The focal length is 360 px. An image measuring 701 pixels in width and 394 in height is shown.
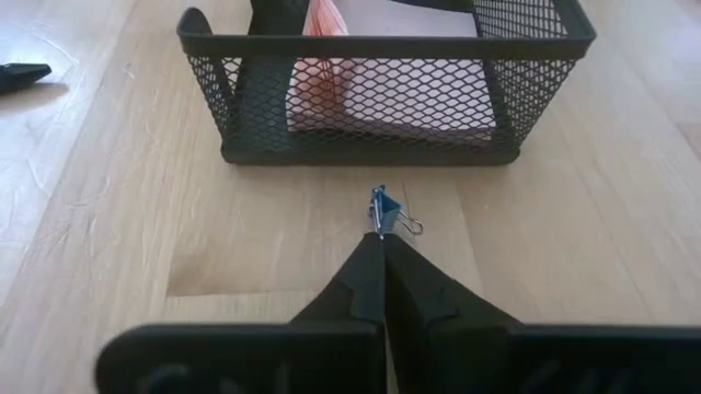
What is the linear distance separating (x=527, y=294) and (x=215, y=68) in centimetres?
10.7

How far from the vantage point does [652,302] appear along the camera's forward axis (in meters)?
0.102

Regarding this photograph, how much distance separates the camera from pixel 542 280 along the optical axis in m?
0.105

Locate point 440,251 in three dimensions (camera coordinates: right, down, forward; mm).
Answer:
(28, 16, 110)

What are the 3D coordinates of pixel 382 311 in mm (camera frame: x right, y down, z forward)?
(6, 20, 64)

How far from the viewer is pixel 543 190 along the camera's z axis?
12.2 centimetres

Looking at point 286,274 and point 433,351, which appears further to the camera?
point 286,274

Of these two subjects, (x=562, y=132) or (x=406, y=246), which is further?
(x=562, y=132)

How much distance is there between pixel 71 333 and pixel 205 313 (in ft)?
0.117

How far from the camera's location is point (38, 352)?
94 millimetres

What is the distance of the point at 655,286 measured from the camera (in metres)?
0.104

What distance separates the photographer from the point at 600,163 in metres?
0.128

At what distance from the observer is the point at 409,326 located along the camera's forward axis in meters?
0.076

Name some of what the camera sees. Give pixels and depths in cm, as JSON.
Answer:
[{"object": "small blue binder clip", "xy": [379, 208], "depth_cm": 11.2}]

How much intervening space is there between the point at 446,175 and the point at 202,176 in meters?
0.085

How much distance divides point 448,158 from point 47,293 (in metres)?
0.131

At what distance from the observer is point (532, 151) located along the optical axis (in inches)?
5.13

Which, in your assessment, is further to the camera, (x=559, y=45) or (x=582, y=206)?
(x=582, y=206)
